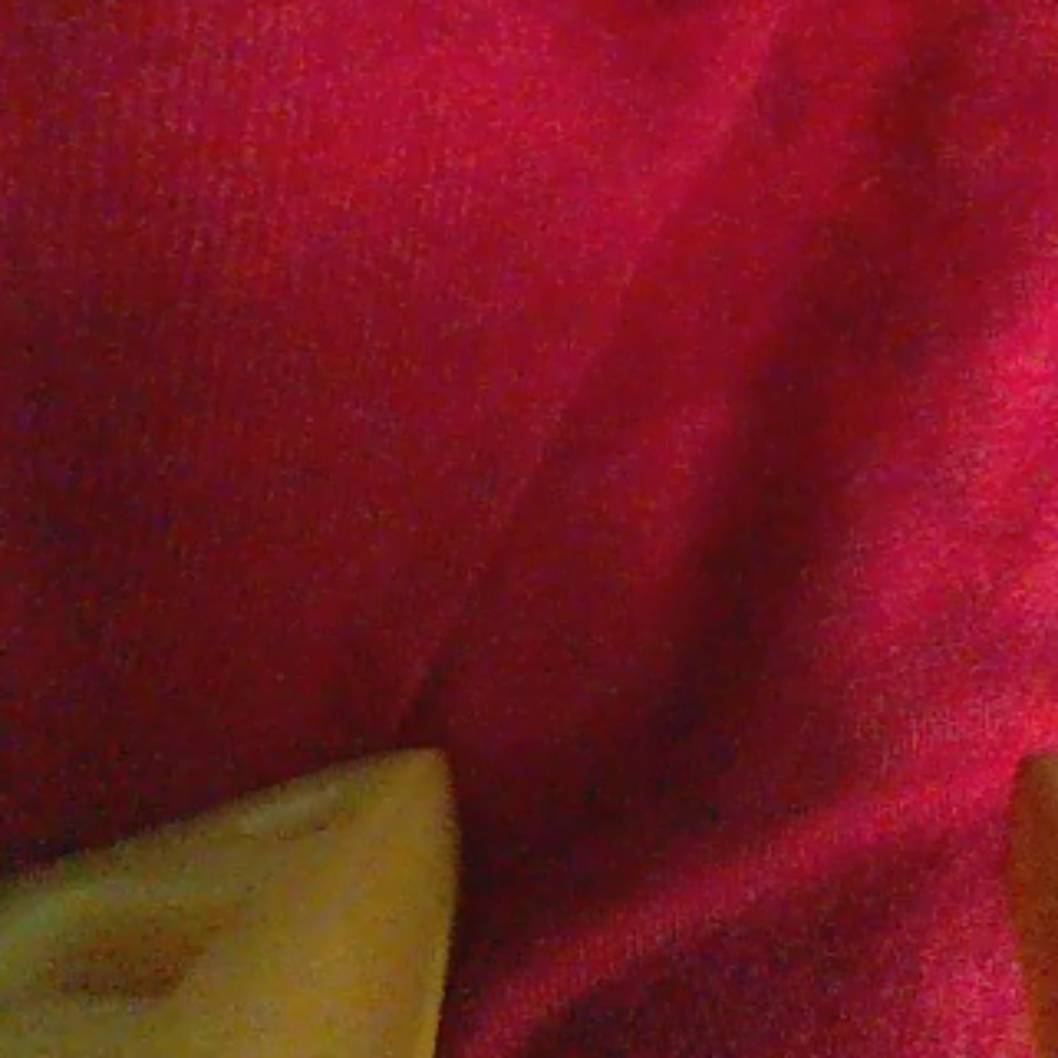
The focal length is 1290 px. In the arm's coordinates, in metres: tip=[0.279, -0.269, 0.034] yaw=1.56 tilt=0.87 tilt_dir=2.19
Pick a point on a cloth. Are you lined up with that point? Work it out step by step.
Cloth: pixel (535, 173)
Going straight down, the gripper lands at: (554, 758)
Offset right in the picture ≈ -0.002 m
Offset up in the picture ≈ 0.050 m
Picture right, in the arm's axes = (cos(yaw), sin(yaw)) = (cos(1.56), sin(1.56)) = (0.011, 1.000)
Picture up, in the arm's axes = (-sin(yaw), cos(yaw)) = (-1.000, 0.011)
Move = offset right × picture right + offset up × picture up = -0.002 × (0.011, 1.000) + 0.050 × (-1.000, 0.011) = (-0.050, -0.001) m
New position = tip + move = (0.279, -0.269) + (-0.050, -0.001) = (0.229, -0.270) m
Distance to move = √((-0.050)² + (-0.001)²) = 0.050 m
Lined up (within 0.02 m)? 0.050 ≥ 0.02, so no
